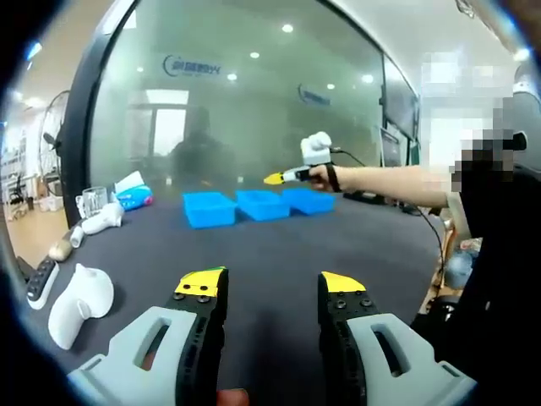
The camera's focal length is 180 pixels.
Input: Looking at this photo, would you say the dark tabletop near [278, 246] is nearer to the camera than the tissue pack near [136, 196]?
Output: yes
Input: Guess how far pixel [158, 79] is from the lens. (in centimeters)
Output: 45.1 cm, roughly.
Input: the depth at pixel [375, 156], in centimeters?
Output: Approximately 128.4 cm.
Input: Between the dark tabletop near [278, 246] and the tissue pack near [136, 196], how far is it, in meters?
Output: Roughly 0.460 m.
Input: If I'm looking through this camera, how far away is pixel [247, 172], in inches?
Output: It's about 29.4 in away.
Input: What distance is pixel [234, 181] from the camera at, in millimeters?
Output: 725 mm, roughly.
